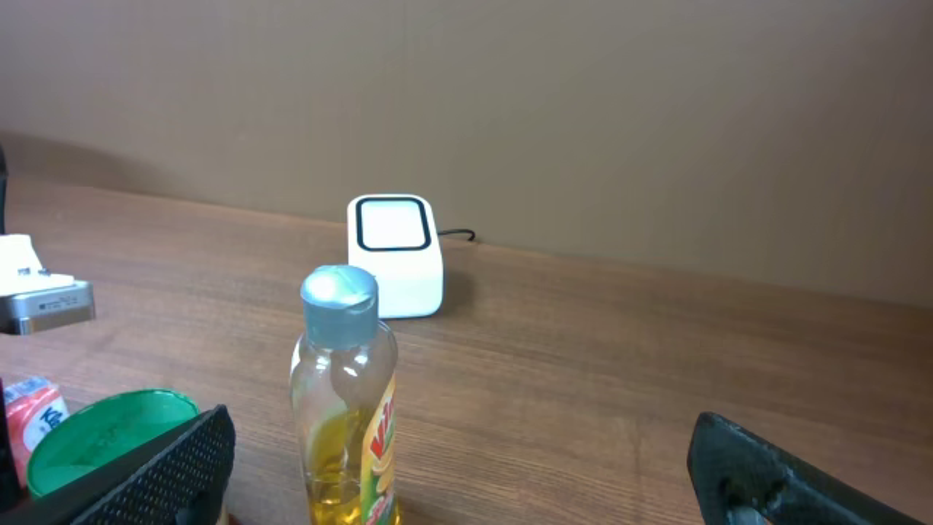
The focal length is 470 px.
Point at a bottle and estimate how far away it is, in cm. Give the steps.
Pixel: (347, 350)
Endpoints: (292, 396), (392, 394)
Span in pixels = √((392 - 292)² + (396 - 394)²) = 100 px
Physical span ≈ 4.3 cm
Depth = focal length · physical span / span in pixels = 470 · 4.3 / 100 = 20.2 cm
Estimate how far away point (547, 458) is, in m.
0.322
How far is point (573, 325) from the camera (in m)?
0.472
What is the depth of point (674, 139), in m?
0.541
